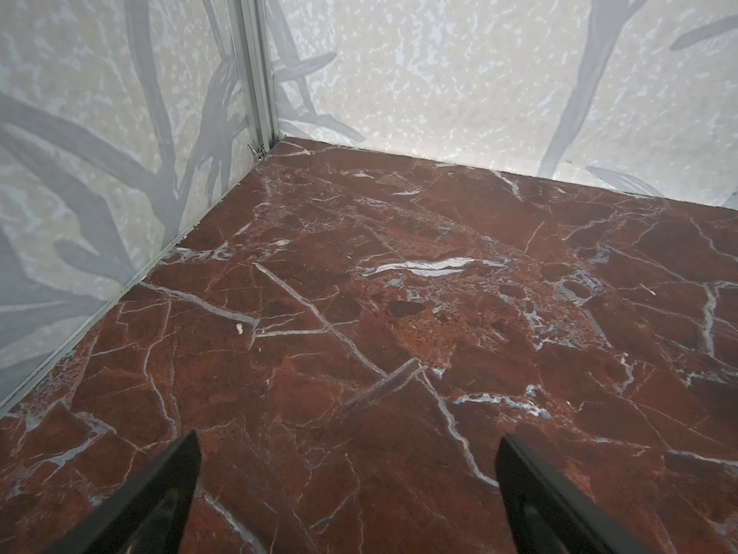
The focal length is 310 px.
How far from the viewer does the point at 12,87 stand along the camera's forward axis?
0.183 metres

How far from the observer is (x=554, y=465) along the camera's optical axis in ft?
0.571

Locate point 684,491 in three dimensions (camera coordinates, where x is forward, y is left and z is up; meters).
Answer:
(0.172, -0.161, -0.103)

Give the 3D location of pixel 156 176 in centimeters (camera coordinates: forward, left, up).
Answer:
(30.4, 21.9, 9.7)

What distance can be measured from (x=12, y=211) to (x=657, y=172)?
2.051ft

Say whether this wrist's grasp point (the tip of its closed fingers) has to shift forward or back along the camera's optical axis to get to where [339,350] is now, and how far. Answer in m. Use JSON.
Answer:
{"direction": "forward", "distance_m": 0.113}

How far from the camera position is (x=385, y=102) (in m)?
0.409

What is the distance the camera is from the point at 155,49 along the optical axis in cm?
27.5

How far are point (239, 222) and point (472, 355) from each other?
232mm

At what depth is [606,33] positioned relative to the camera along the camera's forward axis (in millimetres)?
327

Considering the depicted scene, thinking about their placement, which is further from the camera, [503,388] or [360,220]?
[360,220]

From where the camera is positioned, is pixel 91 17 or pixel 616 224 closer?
pixel 91 17

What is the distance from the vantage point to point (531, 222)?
12.71 inches

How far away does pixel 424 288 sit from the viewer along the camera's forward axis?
25.3 cm

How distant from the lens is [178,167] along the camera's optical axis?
1.080 feet

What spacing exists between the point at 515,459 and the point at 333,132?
1.456 ft

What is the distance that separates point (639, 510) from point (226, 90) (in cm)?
49.9

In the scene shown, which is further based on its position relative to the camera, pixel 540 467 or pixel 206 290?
pixel 206 290

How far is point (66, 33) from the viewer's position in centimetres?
20.6

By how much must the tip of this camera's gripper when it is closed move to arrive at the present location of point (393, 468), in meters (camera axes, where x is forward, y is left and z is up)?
(0.070, -0.019, -0.044)

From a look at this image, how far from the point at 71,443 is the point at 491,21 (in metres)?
0.482

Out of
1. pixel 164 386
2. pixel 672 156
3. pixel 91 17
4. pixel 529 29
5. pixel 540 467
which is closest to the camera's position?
pixel 540 467

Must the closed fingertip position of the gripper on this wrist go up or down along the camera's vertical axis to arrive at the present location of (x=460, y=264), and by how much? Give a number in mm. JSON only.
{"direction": "up", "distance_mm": 60}

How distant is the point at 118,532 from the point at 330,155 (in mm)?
388

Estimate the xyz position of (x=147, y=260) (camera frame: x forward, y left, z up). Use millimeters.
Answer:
(313, 235, 17)

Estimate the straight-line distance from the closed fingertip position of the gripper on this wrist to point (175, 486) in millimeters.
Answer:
47

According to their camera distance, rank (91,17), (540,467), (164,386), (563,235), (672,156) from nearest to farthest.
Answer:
1. (540,467)
2. (164,386)
3. (91,17)
4. (563,235)
5. (672,156)
